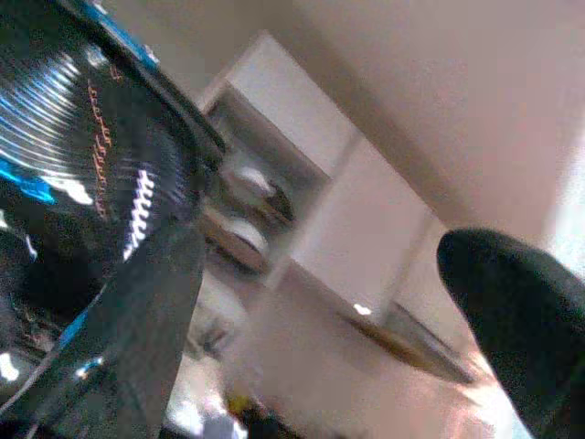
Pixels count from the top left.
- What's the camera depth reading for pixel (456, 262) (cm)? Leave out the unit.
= 9.3
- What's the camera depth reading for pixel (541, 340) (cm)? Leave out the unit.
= 6.6
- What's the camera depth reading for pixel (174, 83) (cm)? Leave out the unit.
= 58.4
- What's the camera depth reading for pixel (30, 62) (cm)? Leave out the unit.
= 46.9
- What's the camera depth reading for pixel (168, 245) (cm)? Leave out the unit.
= 8.0
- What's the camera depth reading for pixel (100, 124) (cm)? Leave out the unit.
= 49.7
